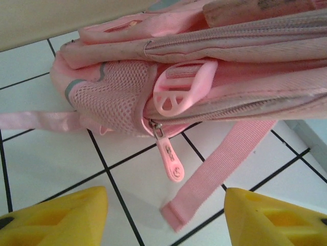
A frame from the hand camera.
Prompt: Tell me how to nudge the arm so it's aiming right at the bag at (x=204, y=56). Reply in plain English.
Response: It needs 2.2 cm right and 5.6 cm up.

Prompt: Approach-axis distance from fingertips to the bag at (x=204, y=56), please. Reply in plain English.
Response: Estimated 5.0 cm.

